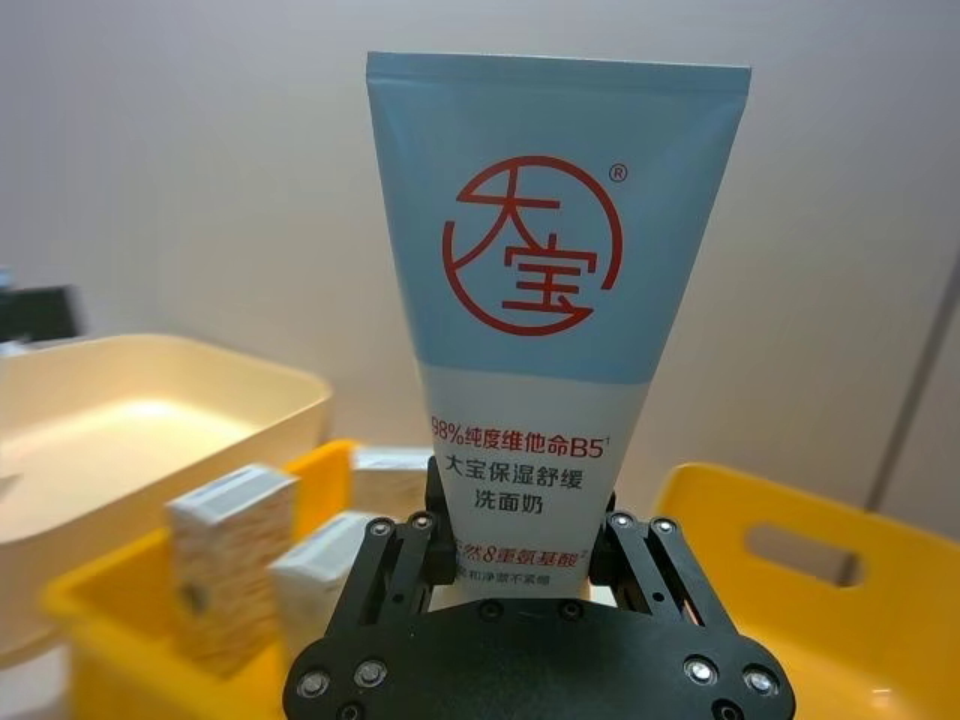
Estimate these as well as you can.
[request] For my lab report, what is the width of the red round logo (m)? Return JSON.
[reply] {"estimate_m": 0.036}
